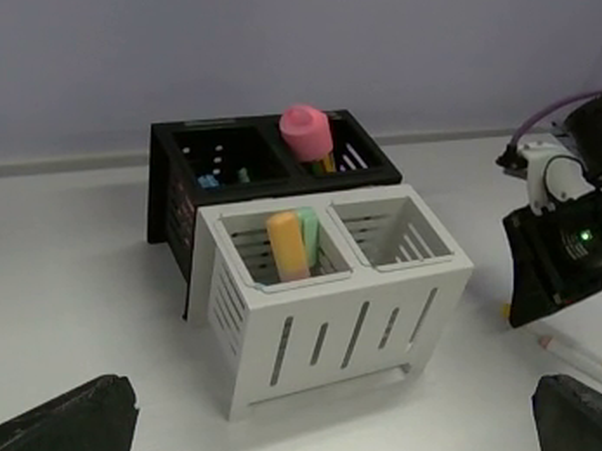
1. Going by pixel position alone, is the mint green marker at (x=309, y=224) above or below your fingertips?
In the image, the mint green marker at (x=309, y=224) is above the fingertips.
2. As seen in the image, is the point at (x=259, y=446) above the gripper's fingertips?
No.
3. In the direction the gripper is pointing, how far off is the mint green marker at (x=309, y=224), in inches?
Close to 11.6 inches.
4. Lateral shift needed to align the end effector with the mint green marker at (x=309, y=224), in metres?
Something like 0.030 metres left.
